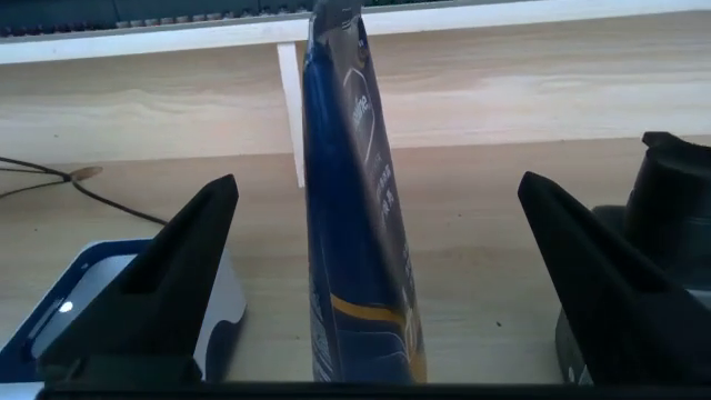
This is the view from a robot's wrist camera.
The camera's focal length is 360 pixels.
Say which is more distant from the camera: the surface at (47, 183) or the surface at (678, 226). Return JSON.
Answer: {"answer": "surface at (47, 183)"}
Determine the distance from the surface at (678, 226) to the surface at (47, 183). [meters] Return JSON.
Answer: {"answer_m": 0.610}
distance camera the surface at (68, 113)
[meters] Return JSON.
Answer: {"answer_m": 0.460}
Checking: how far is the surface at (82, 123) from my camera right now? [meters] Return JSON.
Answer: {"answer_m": 0.468}
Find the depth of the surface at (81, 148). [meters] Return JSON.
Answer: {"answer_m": 0.493}
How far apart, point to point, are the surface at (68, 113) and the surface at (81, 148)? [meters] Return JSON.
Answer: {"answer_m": 0.052}
